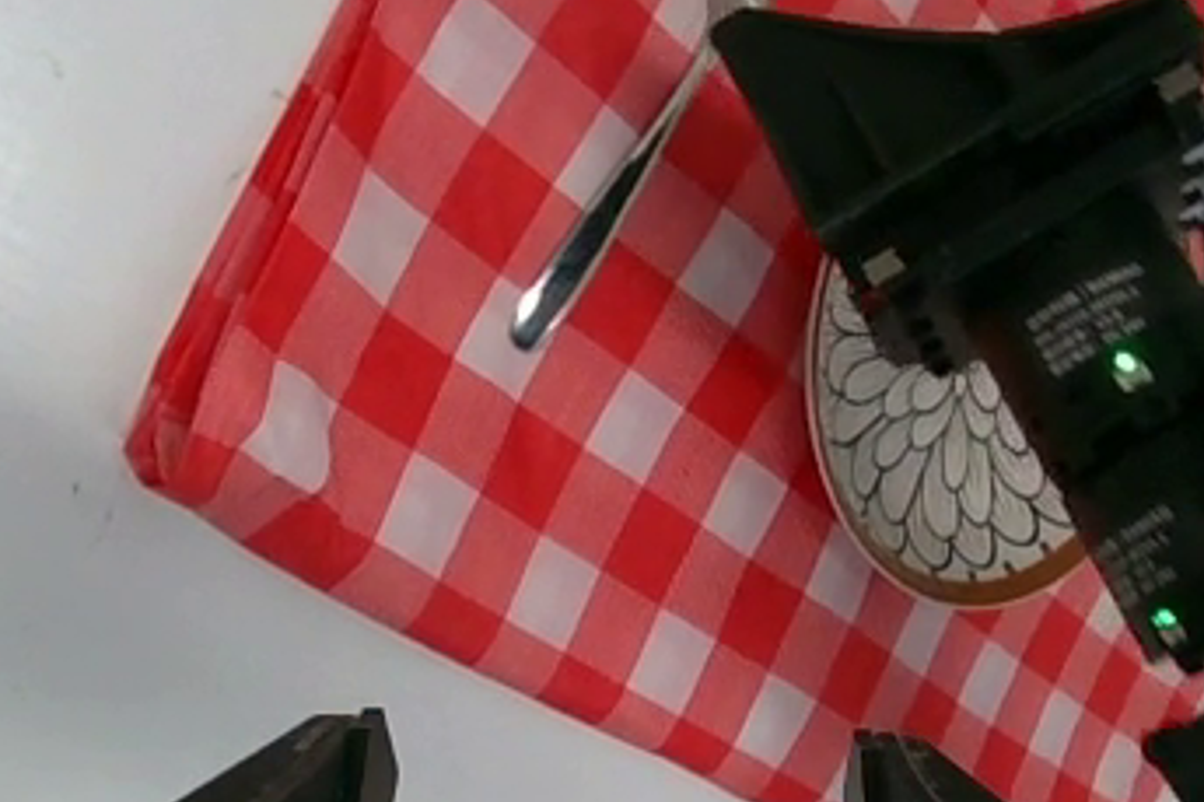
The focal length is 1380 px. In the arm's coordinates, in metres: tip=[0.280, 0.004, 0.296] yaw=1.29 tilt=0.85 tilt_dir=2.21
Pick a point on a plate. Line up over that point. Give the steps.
Plate: at (939, 492)
Spot straight below the gripper: (64, 457)
Offset right in the picture ≈ 0.324 m
Offset up in the picture ≈ -0.037 m
Picture right, in the arm's axes = (cos(yaw), sin(yaw)) = (cos(1.29), sin(1.29)) = (0.277, 0.961)
Picture up, in the arm's axes = (-sin(yaw), cos(yaw)) = (-0.961, 0.277)
Move = offset right × picture right + offset up × picture up = 0.324 × (0.277, 0.961) + (-0.037) × (-0.961, 0.277) = (0.125, 0.301) m
Target = tip + move = (0.280, 0.004) + (0.125, 0.301) = (0.405, 0.305) m
Distance to move = √(0.125² + 0.301²) = 0.326 m
Lined up before moving (within 0.02 m)? 0.326 ≥ 0.02, so no
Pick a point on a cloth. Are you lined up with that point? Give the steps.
Cloth: at (589, 516)
Spot straight below the gripper: (64, 457)
Offset right in the picture ≈ 0.165 m
Offset up in the picture ≈ -0.032 m
Picture right, in the arm's axes = (cos(yaw), sin(yaw)) = (cos(1.29), sin(1.29)) = (0.277, 0.961)
Picture up, in the arm's axes = (-sin(yaw), cos(yaw)) = (-0.961, 0.277)
Move = offset right × picture right + offset up × picture up = 0.165 × (0.277, 0.961) + (-0.032) × (-0.961, 0.277) = (0.076, 0.150) m
Target = tip + move = (0.280, 0.004) + (0.076, 0.150) = (0.356, 0.154) m
Distance to move = √(0.076² + 0.150²) = 0.168 m
Lined up (within 0.02 m)? 0.168 ≥ 0.02, so no
